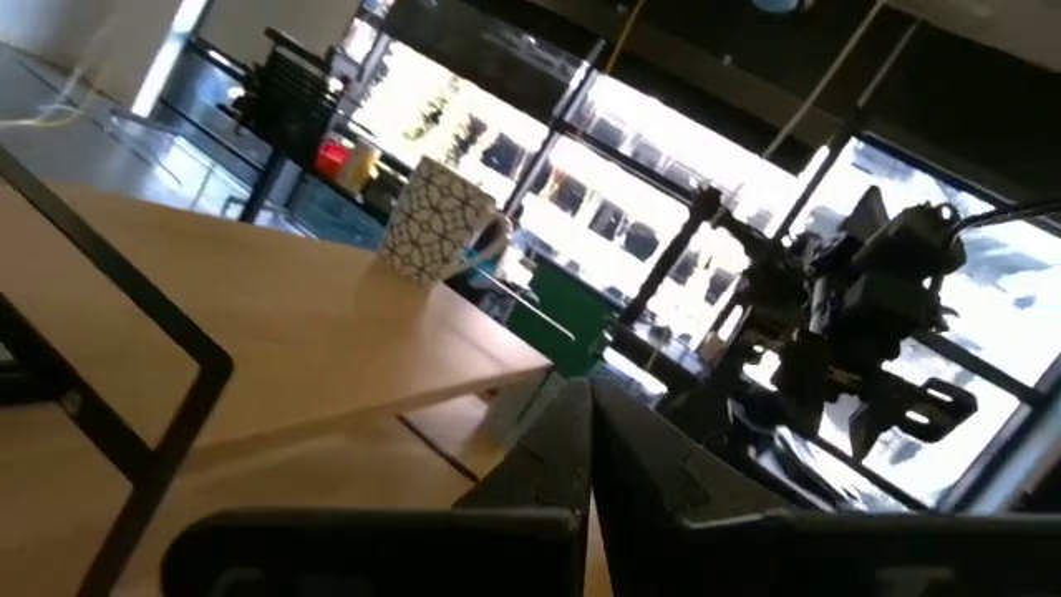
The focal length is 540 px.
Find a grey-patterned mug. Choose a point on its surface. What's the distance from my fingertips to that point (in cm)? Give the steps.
Where the fingertips would meet: pixel (585, 398), depth ≈ 11.0 cm
Grey-patterned mug: pixel (443, 209), depth ≈ 42.9 cm
Forward = object depth - fingertip depth = 42.9 - 11.0 = 31.9 cm
Right of the fingertips ≈ -8.3 cm
Down from the fingertips ≈ -9.5 cm
Total distance = √(forward² + right² + down²) = √(31.9² + (-8.3)² + (-9.5)²) = 34.3 cm
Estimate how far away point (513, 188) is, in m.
3.371
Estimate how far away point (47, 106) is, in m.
2.812
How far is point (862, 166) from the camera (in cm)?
285.0
